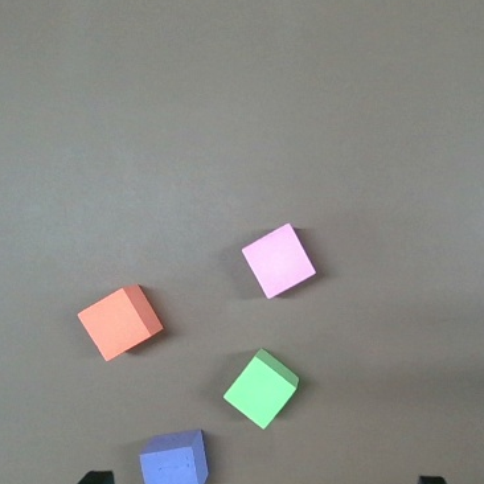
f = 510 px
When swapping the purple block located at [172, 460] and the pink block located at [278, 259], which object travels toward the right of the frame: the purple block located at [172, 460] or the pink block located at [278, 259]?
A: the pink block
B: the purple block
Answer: B
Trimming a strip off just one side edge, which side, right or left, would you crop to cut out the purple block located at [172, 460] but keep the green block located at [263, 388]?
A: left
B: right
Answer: A
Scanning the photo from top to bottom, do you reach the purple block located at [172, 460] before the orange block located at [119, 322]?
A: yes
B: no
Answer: B
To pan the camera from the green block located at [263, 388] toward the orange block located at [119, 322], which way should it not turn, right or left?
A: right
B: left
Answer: A
